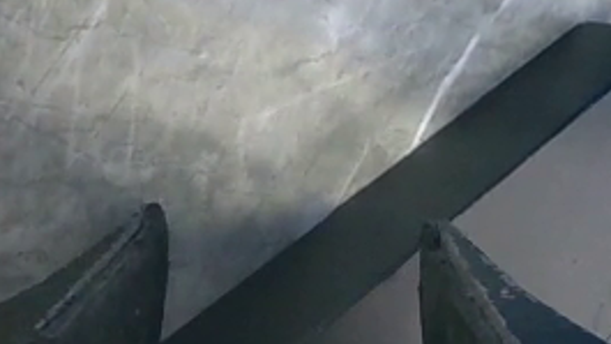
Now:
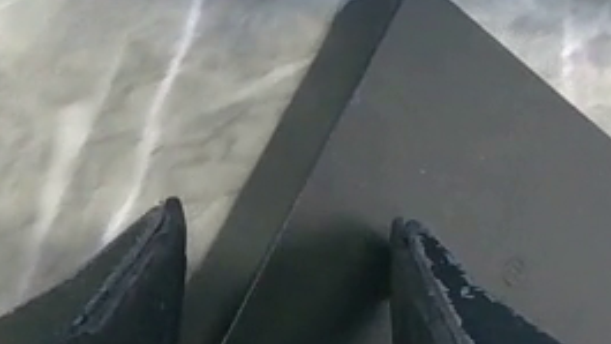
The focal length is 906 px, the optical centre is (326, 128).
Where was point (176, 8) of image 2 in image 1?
[412, 120]
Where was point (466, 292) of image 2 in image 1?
on the gripper
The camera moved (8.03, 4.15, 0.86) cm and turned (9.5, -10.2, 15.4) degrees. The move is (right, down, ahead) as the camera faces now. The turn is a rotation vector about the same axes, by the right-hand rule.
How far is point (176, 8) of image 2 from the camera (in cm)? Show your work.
Same point in image 1: (412, 120)
Lens distortion: small
Without the rotation = (412, 120) rotated by (-9.5, 10.2, -15.4) degrees = (595, 226)
Shift in x = 595 − 176 = 419 px
Pixels from centre = 595 − 326 = 269 px
Depth = (focal length × move right − pixels from centre × move ahead) / shift = (906 × 8.03 − 269 × 0.86) / 419 = (7275.18 − 231.34) / 419 = 7043.84 / 419 = 16.8 cm
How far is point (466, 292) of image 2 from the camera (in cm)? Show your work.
Same point in image 1: it moves with the camera, so can't triangulate
Depth ≈ 10.8 cm
